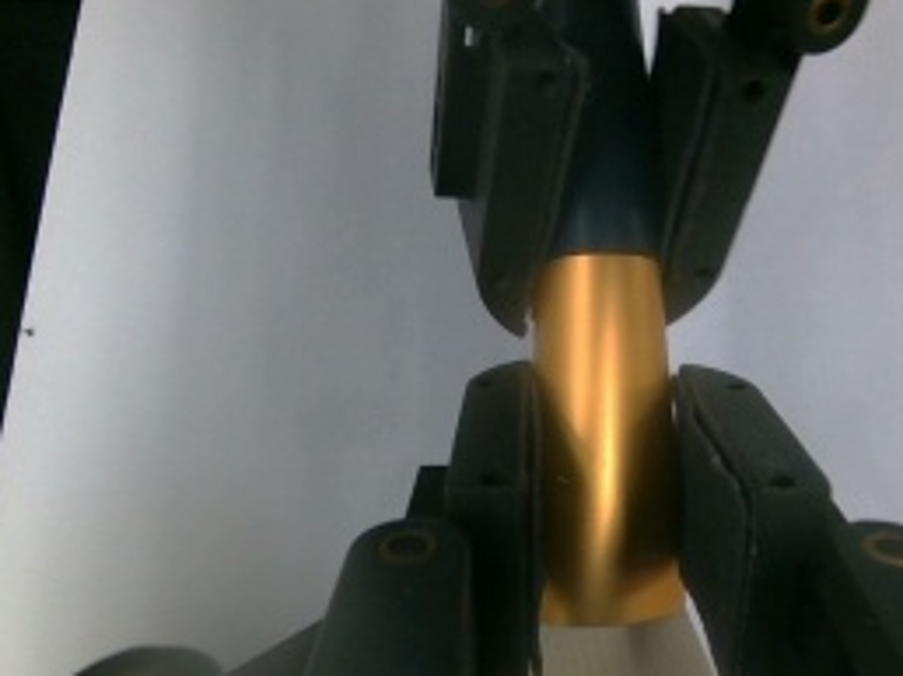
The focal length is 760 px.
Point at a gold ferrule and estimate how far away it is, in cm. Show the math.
Pixel: (607, 474)
Opposite edges: (601, 253), (614, 620)
Span in pixels = sqrt((614 - 601)^2 + (620 - 253)^2) = 367 px
True span: about 4.0 cm
Distance from the camera = focal length * true span / span in pixels = 760 * 4.0 / 367 = 8.3 cm
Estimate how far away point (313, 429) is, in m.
0.17
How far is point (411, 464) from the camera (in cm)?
17.3
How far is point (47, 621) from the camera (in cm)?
16.0
